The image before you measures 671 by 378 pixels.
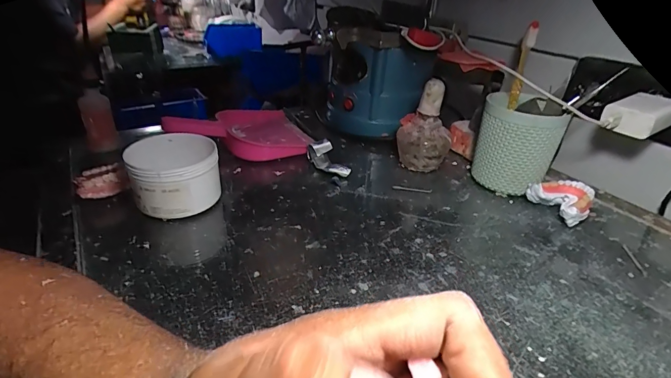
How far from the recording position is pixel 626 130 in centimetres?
41.6

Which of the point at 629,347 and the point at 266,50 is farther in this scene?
the point at 266,50

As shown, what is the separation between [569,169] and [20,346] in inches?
24.84

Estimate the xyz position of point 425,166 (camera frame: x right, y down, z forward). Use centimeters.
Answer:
(12.5, -3.2, 51.4)

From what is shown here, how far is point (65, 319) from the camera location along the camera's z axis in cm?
19.0

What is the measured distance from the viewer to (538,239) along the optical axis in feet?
1.311

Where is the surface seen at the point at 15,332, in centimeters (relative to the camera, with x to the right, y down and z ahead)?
(-16.2, 7.3, 18.9)

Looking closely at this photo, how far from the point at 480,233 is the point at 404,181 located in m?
0.122

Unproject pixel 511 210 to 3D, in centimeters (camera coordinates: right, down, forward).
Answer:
(21.2, 2.6, 44.9)

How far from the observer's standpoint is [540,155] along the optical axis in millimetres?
437

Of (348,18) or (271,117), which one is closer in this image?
(348,18)

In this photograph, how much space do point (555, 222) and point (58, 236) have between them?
53.6 cm

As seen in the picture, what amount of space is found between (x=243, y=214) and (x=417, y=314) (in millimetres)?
319

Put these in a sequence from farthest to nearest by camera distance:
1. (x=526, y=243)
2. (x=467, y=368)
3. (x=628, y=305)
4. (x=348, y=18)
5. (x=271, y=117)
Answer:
(x=271, y=117) > (x=348, y=18) > (x=526, y=243) > (x=628, y=305) > (x=467, y=368)

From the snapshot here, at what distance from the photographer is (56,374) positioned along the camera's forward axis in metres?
0.169

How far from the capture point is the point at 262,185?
47.1 centimetres

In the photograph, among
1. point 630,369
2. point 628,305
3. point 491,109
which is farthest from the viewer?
point 491,109

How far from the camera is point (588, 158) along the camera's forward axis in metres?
0.527

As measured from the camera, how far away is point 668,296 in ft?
1.098

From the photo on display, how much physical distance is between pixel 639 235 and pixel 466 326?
42.4 cm

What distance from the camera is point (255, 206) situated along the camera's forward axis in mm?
425

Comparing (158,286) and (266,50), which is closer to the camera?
(158,286)

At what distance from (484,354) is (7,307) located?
238 mm
